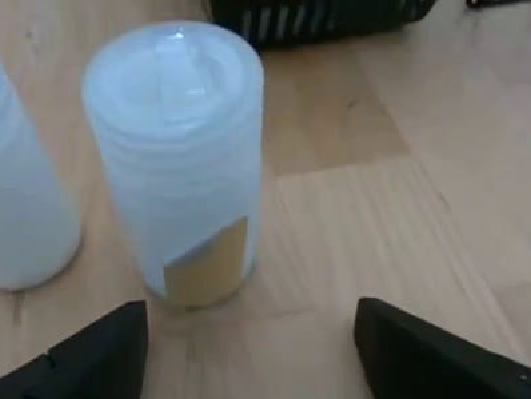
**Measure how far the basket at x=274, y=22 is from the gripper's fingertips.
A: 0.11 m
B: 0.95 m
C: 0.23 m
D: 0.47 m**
A

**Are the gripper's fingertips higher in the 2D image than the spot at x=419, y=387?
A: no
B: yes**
B

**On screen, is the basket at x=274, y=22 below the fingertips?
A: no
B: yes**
A

